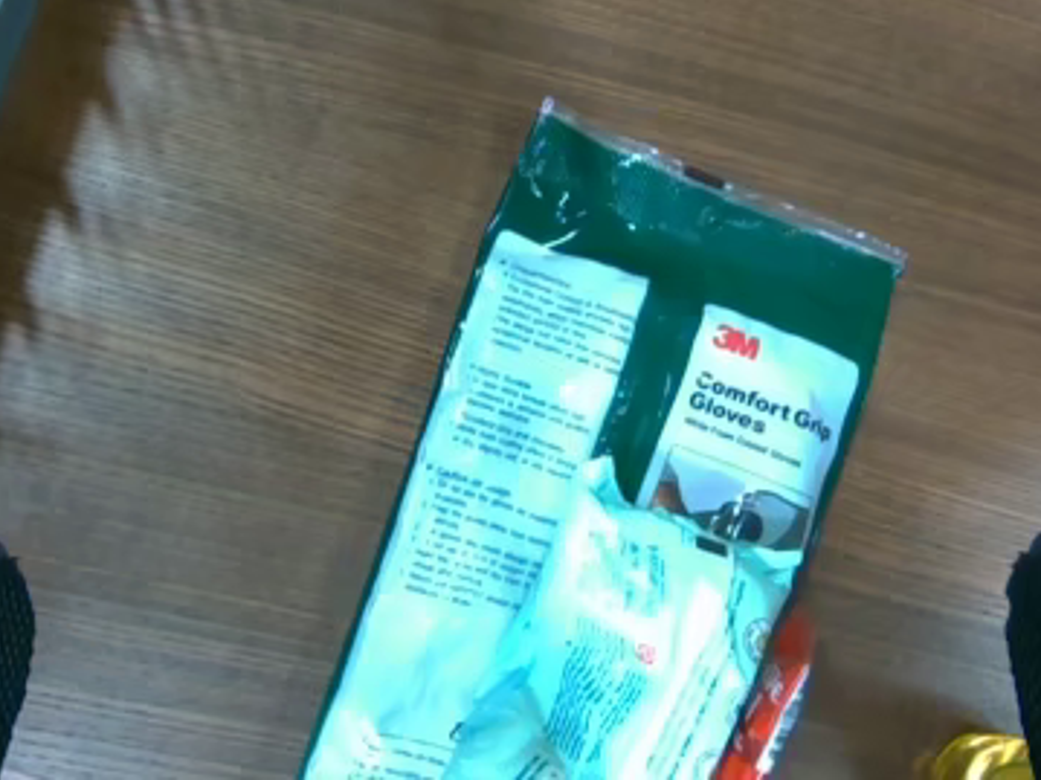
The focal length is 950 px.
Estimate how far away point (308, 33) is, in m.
0.315
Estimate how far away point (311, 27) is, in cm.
31.6
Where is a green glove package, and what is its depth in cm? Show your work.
Position in the image: (671, 326)
Edge pixels: (422, 438), (798, 567)
Size in pixels = √((798 - 422)² + (567 - 438)²) = 398 px
True size ≈ 12.5 cm
Distance from the camera = focal length · true size / size in pixels = 950 · 12.5 / 398 = 29.8 cm
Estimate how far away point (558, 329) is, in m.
0.298
